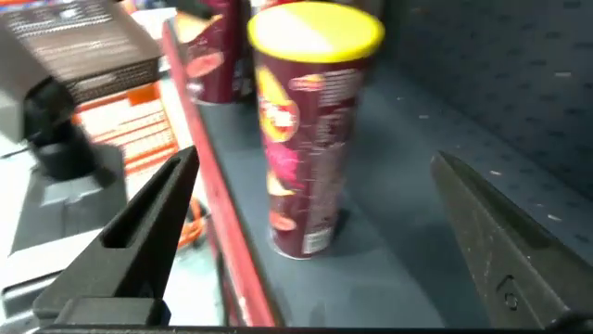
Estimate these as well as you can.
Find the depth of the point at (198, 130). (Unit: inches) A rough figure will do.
17 in
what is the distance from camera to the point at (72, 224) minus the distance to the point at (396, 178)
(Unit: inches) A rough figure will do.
3 in
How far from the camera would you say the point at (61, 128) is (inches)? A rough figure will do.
18 in
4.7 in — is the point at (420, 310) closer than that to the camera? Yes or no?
no
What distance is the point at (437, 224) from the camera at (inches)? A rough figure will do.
13 in
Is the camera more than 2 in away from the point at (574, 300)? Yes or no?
yes
